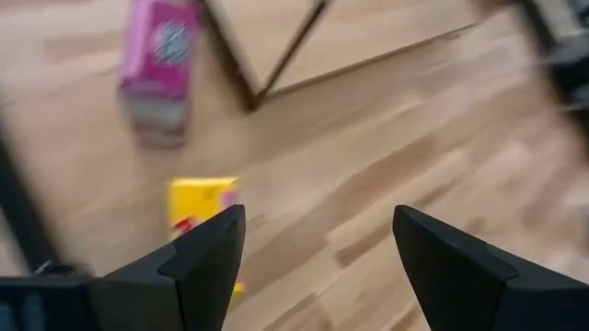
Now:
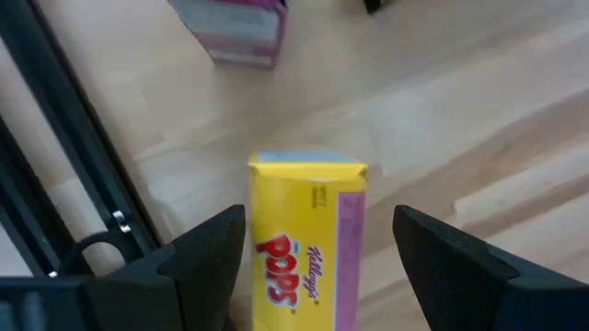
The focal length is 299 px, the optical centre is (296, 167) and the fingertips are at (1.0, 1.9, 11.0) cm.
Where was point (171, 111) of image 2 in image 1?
[99, 182]
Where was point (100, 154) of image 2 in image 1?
[30, 218]
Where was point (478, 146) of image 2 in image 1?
[335, 192]
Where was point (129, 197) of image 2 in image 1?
[52, 255]
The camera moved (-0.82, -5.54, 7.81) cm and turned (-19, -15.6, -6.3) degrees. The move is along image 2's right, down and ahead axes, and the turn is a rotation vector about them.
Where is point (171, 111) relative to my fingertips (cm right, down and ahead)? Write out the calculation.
Same point in image 1: (99, 182)
Lens distortion: small
Without the rotation = (99, 182) rotated by (19, 15.6, 6.3) degrees = (199, 69)
Disparity in y = 69 − 111 = -42 px
Pixels from centre = 69 − 167 = -98 px
Depth = (focal length × move down − pixels from centre × move ahead) / disparity = (299 × (-5.54) − (-98) × 7.81) / (-42) = (-1656.46 − (-765.38)) / (-42) = -891.08 / (-42) = 21.2 cm
Right of the camera = (x − centre x) × depth / focal length = (171 − 296) × 21.2 / 299 = -8.9 cm
Down from the camera = (y − centre y) × depth / focal length = (111 − 167) × 21.2 / 299 = -4.0 cm
From the fingertips = (right, down, depth) − fingertips = (-8.9, -4.0, 21.2) − (1.0, 1.9, 11.0) = (-9.9, -5.9, 10.2) cm
If I closed now, would that point be between the fingertips? no
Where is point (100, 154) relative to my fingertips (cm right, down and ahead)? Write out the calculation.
Same point in image 1: (30, 218)
Lens distortion: small
Without the rotation = (30, 218) rotated by (19, 15.6, 6.3) degrees = (149, 96)
Disparity in y = 96 − 154 = -58 px
Pixels from centre = 96 − 167 = -71 px
Depth = (focal length × move down − pixels from centre × move ahead) / disparity = (299 × (-5.54) − (-71) × 7.81) / (-58) = (-1656.46 − (-554.51)) / (-58) = -1101.95 / (-58) = 19.0 cm
Right of the camera = (x − centre x) × depth / focal length = (100 − 296) × 19.0 / 299 = -12.5 cm
Down from the camera = (y − centre y) × depth / focal length = (154 − 167) × 19.0 / 299 = -0.8 cm
From the fingertips = (right, down, depth) − fingertips = (-12.5, -0.8, 19.0) − (1.0, 1.9, 11.0) = (-13.5, -2.7, 8.0) cm
If I closed now, would that point be between the fingertips? no
